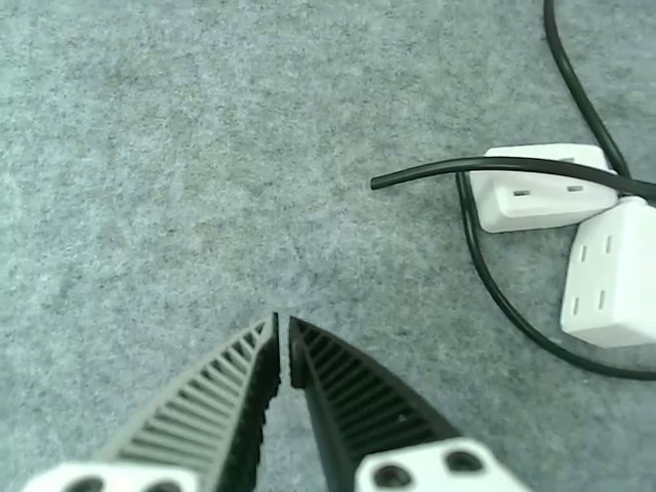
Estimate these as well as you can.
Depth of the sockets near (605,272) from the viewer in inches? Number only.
6.1
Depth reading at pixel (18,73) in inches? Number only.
7.8
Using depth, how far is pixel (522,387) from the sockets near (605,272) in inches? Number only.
2.0
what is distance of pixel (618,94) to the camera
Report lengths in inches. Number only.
7.9
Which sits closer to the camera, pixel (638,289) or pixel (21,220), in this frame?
pixel (638,289)
